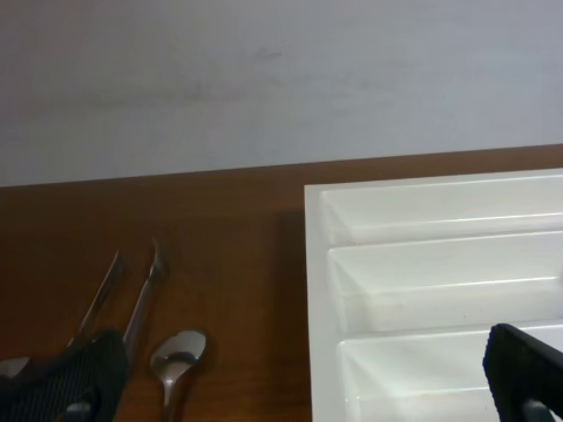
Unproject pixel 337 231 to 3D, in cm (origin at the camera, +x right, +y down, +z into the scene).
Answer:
(6.4, 2.3, 43.2)

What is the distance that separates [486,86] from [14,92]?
715 millimetres

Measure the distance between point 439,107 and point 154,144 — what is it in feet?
1.498

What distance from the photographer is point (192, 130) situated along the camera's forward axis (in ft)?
2.017

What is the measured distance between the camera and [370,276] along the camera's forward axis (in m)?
0.343

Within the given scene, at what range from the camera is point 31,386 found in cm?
6.8

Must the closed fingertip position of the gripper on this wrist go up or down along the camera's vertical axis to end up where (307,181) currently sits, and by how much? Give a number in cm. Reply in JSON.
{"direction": "up", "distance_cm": 7.8}

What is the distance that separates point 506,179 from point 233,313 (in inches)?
12.95

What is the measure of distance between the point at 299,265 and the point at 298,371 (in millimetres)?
127

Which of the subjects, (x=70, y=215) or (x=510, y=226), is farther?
(x=70, y=215)

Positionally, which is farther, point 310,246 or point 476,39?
point 476,39

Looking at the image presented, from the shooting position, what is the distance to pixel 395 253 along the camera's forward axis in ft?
1.094

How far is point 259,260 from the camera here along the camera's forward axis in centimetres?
41.3

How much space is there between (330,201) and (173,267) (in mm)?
186

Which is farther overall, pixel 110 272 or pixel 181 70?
pixel 181 70

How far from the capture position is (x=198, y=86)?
584 mm

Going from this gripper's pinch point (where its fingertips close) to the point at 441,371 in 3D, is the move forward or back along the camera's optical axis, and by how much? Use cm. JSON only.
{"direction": "forward", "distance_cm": 15.1}

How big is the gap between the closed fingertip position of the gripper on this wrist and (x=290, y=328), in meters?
0.240

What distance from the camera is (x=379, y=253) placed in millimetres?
335

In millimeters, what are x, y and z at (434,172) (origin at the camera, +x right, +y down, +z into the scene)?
(227, -56, 548)

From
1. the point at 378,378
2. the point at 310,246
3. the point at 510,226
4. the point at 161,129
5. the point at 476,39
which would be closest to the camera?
the point at 378,378

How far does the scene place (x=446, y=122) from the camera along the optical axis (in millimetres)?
589

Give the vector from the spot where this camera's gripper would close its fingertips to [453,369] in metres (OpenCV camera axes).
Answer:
(0.109, 0.073, 0.150)

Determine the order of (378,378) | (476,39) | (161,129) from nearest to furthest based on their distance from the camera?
(378,378), (476,39), (161,129)

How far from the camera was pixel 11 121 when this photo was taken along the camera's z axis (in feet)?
2.031

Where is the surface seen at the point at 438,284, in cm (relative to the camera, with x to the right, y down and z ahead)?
(14.5, 6.8, 34.2)

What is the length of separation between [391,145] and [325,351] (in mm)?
455
